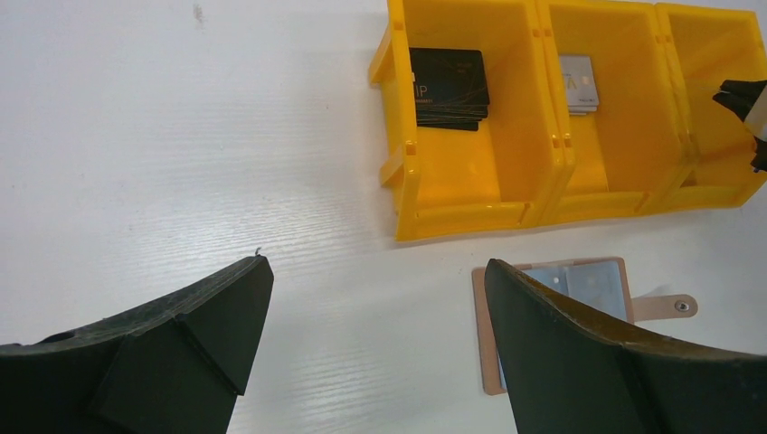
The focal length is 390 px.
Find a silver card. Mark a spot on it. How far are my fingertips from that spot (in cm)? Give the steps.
Where the fingertips would meet: pixel (376, 265), depth ≈ 14.9 cm
Silver card: pixel (579, 81), depth ≈ 38.0 cm
Ahead = object depth − fingertip depth = 38.0 − 14.9 = 23.1 cm
Right of the fingertips ≈ 19.0 cm
Down from the fingertips ≈ -15.3 cm
Distance = √(ahead² + right² + down²) = √(23.1² + 19.0² + (-15.3)²) = 33.6 cm
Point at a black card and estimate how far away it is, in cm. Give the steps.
Pixel: (449, 81)
Opposite edges: (448, 50), (450, 105)
Apparent span = √((450 − 448)² + (105 − 50)²) = 55 px
Real span ≈ 5.1 cm
Depth = focal length × real span ÷ apparent span = 390 × 5.1 ÷ 55 = 36.2 cm
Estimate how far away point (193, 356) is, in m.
0.092
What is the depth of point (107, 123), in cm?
28.0
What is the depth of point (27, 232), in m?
0.258
